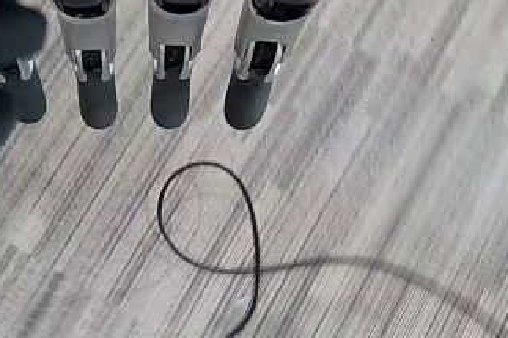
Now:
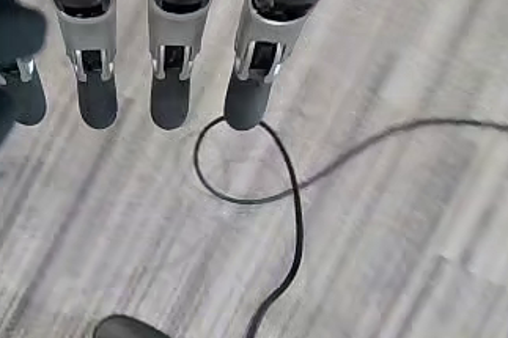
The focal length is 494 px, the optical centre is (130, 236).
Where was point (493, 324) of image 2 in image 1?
out of view
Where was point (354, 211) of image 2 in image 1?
out of view
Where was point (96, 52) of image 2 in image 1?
on the gripper
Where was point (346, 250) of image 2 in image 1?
out of view
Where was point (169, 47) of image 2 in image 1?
on the gripper
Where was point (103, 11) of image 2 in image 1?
on the gripper
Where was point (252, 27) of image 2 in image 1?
on the gripper
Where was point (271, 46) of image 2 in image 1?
on the gripper
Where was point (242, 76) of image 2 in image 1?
on the gripper
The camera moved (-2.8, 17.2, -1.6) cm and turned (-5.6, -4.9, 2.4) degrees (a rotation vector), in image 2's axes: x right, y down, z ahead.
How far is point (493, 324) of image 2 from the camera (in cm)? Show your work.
Match in image 1: out of view, so can't triangulate
Estimated depth ≈ 60.4 cm
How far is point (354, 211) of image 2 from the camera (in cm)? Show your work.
Match in image 1: out of view, so can't triangulate
Estimated depth ≈ 61.4 cm
